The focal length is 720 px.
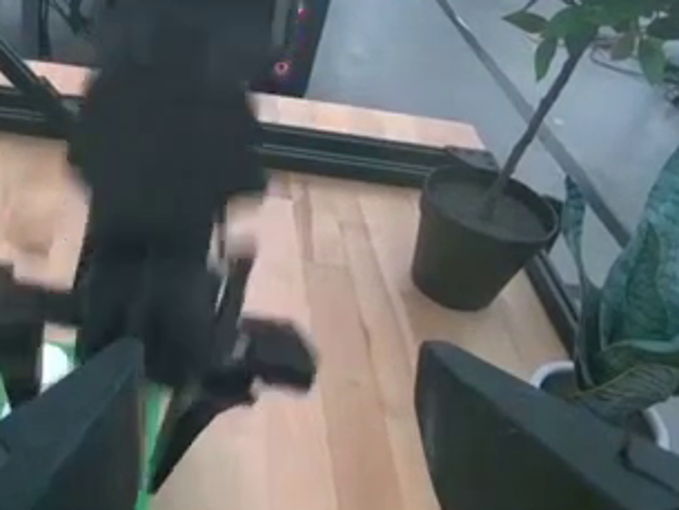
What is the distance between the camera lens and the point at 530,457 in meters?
0.077

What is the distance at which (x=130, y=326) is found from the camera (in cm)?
26.9

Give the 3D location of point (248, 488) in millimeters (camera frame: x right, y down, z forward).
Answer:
(-64, 163, 495)

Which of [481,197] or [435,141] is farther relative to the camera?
[435,141]

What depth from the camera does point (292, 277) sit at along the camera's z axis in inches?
27.13

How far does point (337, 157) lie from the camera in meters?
0.859

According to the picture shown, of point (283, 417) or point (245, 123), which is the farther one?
point (283, 417)

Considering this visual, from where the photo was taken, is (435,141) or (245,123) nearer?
(245,123)

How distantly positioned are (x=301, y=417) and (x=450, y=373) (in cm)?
47.7

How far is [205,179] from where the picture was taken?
25.3cm

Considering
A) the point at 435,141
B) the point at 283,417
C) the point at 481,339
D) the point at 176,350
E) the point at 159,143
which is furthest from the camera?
the point at 435,141

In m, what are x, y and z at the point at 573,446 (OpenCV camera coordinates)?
(0.022, 0.019, 0.076)

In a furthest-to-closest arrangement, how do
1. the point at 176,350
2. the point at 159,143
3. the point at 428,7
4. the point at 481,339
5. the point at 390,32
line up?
1. the point at 428,7
2. the point at 390,32
3. the point at 481,339
4. the point at 176,350
5. the point at 159,143

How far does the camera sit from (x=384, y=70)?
3.315m

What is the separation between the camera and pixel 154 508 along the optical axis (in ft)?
1.509

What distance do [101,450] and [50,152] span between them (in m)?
0.739

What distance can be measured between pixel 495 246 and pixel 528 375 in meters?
0.121

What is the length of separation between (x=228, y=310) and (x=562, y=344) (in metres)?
0.490

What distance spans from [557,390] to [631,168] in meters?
2.938

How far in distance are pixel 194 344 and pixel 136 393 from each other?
0.624 feet

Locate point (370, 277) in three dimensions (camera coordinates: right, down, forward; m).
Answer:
(0.027, 0.022, 0.722)

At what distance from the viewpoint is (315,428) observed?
55.3 cm

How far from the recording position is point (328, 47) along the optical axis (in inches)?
133.38
